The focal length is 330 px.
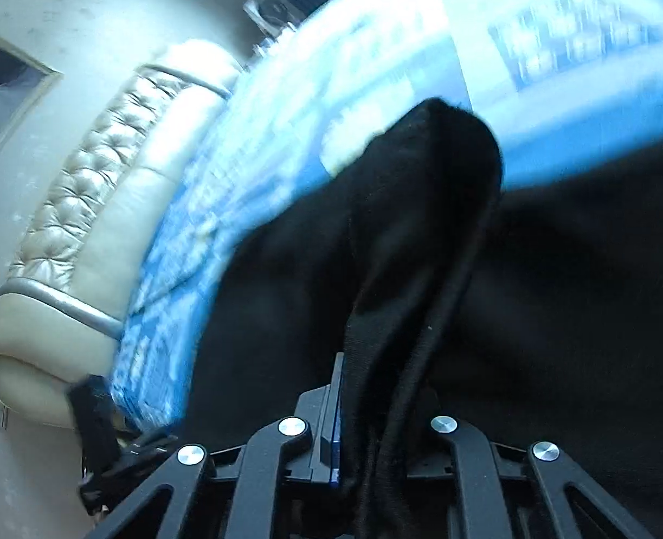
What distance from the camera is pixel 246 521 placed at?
0.048 metres

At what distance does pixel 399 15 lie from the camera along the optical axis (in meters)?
0.422

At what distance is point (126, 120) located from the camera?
3.990ft

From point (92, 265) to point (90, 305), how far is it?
145 mm

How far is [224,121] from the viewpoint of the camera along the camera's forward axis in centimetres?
116.0

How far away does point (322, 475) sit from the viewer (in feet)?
0.219

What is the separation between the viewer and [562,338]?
0.350ft

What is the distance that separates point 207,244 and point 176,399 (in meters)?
0.269

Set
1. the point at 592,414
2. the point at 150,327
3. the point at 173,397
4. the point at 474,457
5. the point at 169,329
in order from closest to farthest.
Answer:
the point at 474,457, the point at 592,414, the point at 173,397, the point at 169,329, the point at 150,327

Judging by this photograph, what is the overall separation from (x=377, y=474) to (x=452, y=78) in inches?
11.42

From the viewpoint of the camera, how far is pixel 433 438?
0.074 m

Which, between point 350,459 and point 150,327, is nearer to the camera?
point 350,459

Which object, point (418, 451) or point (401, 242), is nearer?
point (418, 451)

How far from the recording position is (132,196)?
112.4cm

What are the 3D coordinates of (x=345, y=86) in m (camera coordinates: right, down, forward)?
(0.014, -0.254, 0.410)

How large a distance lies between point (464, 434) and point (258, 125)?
0.738 meters

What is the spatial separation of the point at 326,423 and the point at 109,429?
0.790 ft

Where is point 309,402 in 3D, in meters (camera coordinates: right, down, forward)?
(-0.007, 0.040, 0.095)

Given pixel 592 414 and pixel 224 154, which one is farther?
pixel 224 154

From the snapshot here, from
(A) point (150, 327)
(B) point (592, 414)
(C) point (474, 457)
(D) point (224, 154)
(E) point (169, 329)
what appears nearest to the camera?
(C) point (474, 457)

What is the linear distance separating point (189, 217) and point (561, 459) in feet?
2.844

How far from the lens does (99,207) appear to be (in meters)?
1.048

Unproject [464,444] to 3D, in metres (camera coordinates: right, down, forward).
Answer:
(0.031, 0.043, 0.068)
